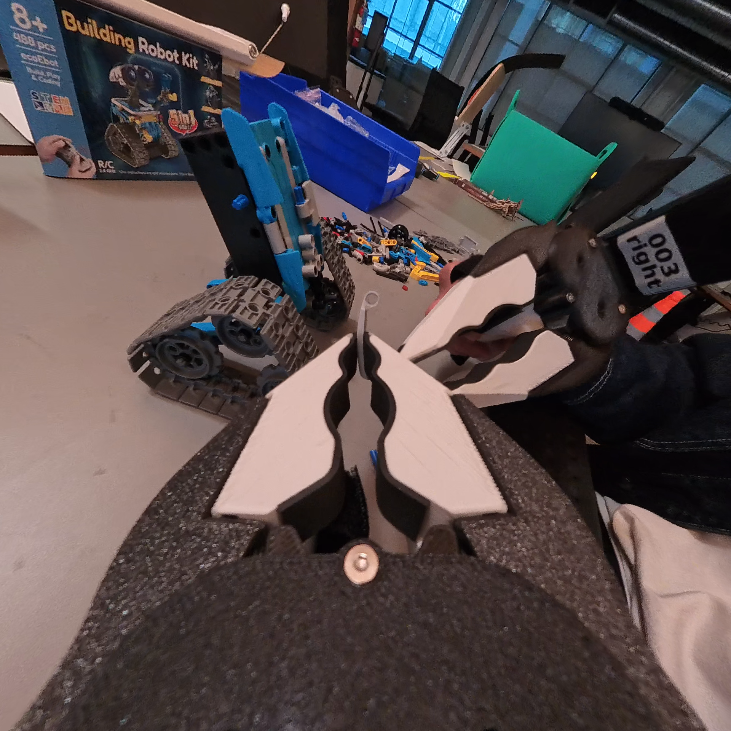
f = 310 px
Pixel (626, 111) is how far from the camera? [centimetres] Answer: 464.3 centimeters
I'd like the distance from the camera to the green folded sheet near (530, 174). [centimetres] Answer: 118.2 centimeters
the depth at pixel (628, 138)? [centimetres] Answer: 473.0 centimeters
Distance of pixel (275, 498) from the lens? [centimetres] Answer: 6.6 centimeters
Which is nearer to the camera, would you say: pixel (668, 177) or the blue bin near (328, 146)? Answer: the blue bin near (328, 146)
Depth of pixel (581, 432) from the viewer? [centimetres] Answer: 30.6 centimeters
